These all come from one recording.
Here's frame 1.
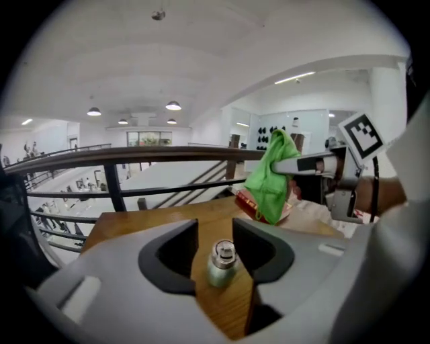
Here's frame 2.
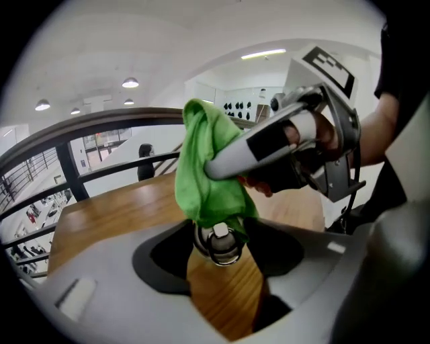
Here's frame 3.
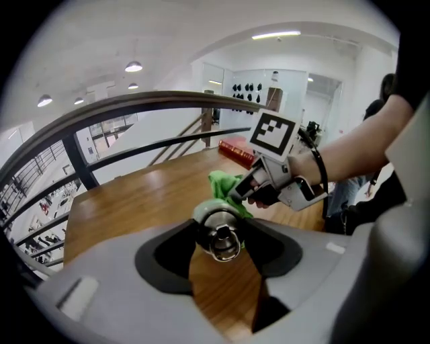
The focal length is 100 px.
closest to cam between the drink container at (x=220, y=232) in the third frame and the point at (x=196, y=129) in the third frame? the drink container at (x=220, y=232) in the third frame
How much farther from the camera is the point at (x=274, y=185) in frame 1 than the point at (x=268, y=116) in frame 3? 0.04m
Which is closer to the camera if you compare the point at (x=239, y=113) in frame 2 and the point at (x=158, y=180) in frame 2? the point at (x=158, y=180) in frame 2
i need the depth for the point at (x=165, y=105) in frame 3 roughly 0.36m
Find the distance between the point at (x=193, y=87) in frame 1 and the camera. roughly 3.35m
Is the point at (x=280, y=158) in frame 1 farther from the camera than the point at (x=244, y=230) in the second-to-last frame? yes
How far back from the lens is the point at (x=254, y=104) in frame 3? roughly 0.71m
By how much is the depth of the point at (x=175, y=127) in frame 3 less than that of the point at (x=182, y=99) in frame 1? 2.20m
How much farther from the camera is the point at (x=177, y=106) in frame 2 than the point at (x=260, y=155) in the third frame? 2.81m
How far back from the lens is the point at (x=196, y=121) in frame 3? roughly 2.03m
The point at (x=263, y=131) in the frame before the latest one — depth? roughly 0.09m
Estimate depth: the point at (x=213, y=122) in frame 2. roughly 0.09m
